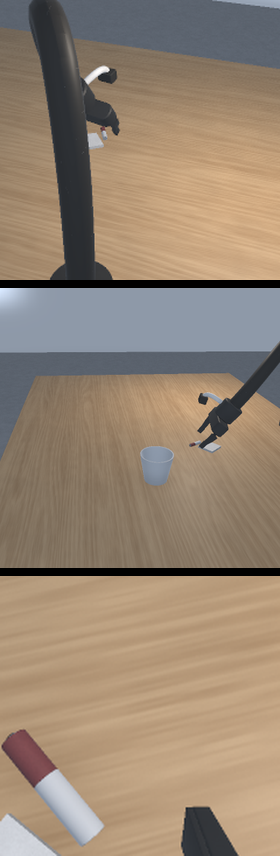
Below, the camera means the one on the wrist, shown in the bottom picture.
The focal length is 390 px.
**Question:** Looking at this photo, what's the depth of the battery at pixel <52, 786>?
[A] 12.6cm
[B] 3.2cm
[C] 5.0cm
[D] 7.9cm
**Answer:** A

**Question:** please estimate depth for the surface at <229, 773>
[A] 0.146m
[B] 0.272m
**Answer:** A

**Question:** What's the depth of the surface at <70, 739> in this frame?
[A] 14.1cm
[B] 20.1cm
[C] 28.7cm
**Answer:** A

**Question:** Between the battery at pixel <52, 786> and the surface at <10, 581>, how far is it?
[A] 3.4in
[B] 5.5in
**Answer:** A

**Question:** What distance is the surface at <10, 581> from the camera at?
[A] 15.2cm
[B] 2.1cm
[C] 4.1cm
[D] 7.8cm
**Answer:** A

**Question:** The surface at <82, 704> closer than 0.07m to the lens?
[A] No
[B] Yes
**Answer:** A

